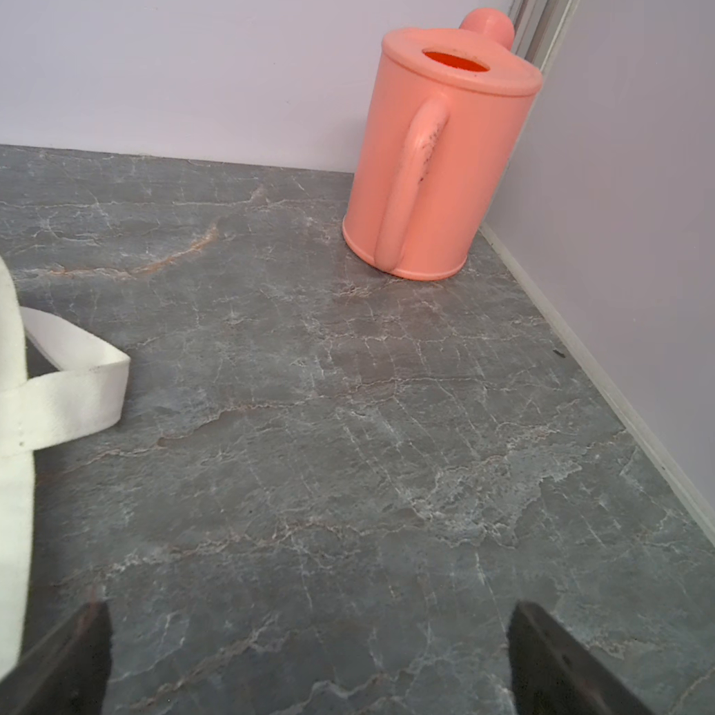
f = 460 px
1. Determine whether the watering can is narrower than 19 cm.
yep
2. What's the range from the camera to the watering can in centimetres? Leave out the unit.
27.1
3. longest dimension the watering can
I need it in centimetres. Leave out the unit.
20.2
